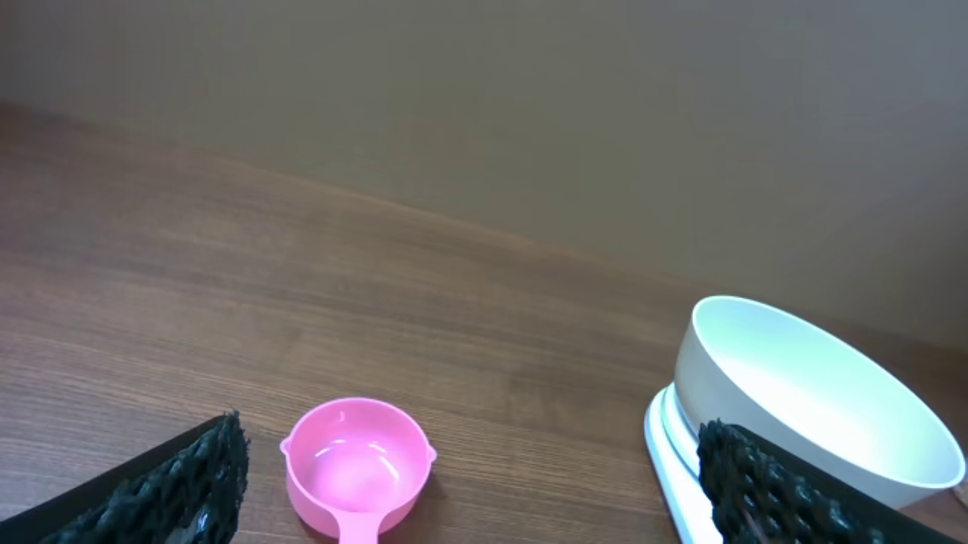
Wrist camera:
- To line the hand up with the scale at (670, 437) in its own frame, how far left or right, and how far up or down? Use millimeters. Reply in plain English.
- It's 128 mm right and 177 mm down.
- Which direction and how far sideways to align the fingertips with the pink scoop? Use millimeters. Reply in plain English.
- Roughly 73 mm left.
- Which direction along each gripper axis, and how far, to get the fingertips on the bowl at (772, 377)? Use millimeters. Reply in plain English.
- Go 230 mm right, 174 mm down and 244 mm forward.
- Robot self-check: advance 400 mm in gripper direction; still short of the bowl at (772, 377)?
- Nope.
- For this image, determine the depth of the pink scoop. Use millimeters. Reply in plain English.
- It's about 281 mm away.
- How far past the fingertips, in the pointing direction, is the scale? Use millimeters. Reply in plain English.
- Approx. 181 mm.
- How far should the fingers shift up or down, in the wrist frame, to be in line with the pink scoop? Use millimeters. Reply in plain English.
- Estimate: 144 mm down.
